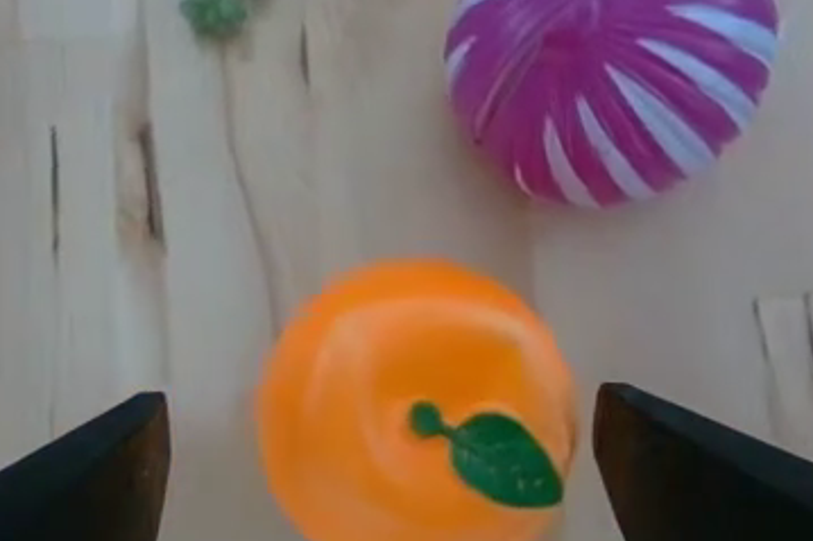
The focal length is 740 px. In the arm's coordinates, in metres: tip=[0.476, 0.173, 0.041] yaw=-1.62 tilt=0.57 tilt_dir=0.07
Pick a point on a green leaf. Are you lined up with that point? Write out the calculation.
Green leaf: pixel (417, 417)
Where the gripper would land: (377, 421)
Error right in the image ≈ 0.005 m
Error up in the image ≈ 0.000 m
Image right, in the arm's axes = (cos(yaw), sin(yaw)) = (cos(-1.62), sin(-1.62)) = (-0.049, -0.999)
Image up, in the arm's axes = (-sin(yaw), cos(yaw)) = (0.999, -0.049)
Move = error right × image right + error up × image up = 0.005 × (-0.049, -0.999) + 0.000 × (0.999, -0.049) = (0.000, -0.005) m
Goal = tip + move = (0.476, 0.173) + (0.000, -0.005) = (0.476, 0.168) m
Distance to move = √(0.000² + (-0.005)²) = 0.005 m
Lined up (within 0.02 m)? 0.005 < 0.02, so yes
